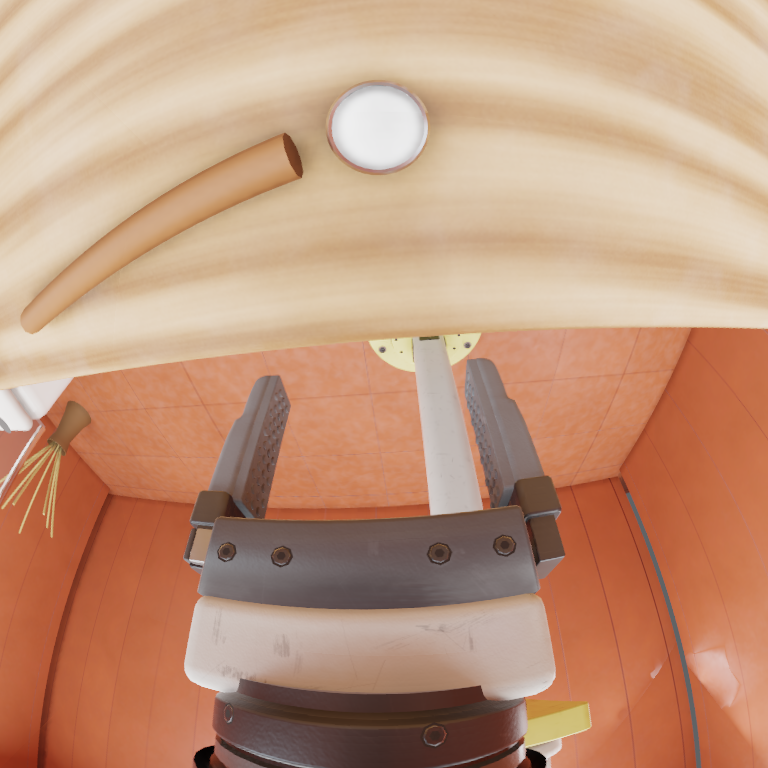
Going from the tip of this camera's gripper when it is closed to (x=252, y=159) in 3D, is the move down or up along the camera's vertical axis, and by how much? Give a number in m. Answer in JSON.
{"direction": "up", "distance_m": 0.073}

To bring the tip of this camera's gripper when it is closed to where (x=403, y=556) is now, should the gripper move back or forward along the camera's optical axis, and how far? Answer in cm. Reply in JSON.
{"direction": "back", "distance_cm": 6.9}

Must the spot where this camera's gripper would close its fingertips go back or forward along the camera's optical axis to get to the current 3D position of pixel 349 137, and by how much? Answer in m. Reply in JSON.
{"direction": "back", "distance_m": 0.036}

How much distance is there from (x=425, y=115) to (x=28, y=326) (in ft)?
0.746

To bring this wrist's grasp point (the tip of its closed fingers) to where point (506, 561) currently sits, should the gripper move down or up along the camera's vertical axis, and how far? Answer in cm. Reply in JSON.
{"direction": "down", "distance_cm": 3.4}

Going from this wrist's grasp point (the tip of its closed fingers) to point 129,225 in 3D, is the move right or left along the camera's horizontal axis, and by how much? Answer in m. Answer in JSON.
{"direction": "left", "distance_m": 0.096}

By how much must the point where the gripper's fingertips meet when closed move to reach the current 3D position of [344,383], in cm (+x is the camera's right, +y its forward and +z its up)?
(-13.7, 109.8, 0.1)

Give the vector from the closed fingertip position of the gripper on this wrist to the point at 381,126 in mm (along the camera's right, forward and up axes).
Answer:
(3, -39, 84)

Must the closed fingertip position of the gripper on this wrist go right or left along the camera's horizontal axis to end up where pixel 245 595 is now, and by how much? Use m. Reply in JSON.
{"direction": "left", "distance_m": 0.023}

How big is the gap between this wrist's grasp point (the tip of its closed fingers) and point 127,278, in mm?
131

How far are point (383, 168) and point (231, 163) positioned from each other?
5.2 centimetres

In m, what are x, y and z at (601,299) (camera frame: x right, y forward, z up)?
(0.105, 0.142, 0.041)

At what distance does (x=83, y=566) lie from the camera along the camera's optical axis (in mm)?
1450

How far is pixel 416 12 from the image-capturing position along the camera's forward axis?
0.068m

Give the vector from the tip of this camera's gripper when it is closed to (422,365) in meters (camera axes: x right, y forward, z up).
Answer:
(0.098, 0.711, 0.045)

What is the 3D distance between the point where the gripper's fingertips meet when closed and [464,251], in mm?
64

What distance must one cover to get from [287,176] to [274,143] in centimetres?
1.3

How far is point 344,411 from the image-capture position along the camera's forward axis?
1.320 metres

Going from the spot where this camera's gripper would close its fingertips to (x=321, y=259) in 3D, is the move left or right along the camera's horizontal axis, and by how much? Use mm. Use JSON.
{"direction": "left", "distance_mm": 21}

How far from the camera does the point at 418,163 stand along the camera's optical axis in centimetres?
10.8
